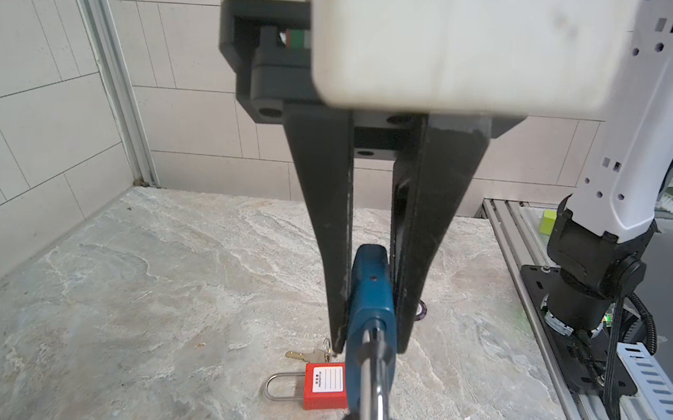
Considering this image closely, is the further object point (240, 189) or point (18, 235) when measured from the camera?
point (240, 189)

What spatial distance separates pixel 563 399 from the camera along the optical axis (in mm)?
341

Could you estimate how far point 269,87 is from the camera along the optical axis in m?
0.097

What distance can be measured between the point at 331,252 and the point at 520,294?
1.529ft

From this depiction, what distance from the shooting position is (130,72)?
2.320ft

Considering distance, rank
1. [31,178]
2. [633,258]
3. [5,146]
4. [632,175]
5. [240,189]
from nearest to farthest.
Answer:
[632,175]
[633,258]
[5,146]
[31,178]
[240,189]

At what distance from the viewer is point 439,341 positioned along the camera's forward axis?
409 mm

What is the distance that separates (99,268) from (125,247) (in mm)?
50

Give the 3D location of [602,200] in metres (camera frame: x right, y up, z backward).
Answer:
(0.266, 0.008, -0.326)

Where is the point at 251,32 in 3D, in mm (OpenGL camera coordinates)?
(-24, 48, -106)

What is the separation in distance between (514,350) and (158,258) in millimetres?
518

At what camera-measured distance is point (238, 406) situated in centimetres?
34.8

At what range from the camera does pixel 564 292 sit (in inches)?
15.49

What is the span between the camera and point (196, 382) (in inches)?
14.62

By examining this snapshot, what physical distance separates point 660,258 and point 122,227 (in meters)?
0.913

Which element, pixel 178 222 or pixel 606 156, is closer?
pixel 606 156

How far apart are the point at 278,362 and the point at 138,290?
0.235 metres

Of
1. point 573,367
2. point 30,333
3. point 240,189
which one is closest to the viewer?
point 573,367

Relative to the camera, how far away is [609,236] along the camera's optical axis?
13.04 inches

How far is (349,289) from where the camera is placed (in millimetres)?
118

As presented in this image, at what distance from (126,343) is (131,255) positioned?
17.5 centimetres

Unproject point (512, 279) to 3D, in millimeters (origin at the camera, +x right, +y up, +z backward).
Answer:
(270, -101, -504)
